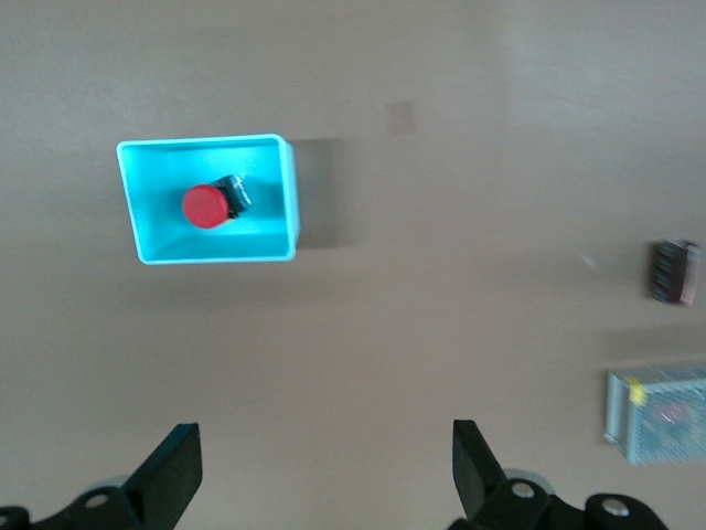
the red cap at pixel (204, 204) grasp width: 39 millimeters
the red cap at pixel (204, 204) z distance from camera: 367 millimeters
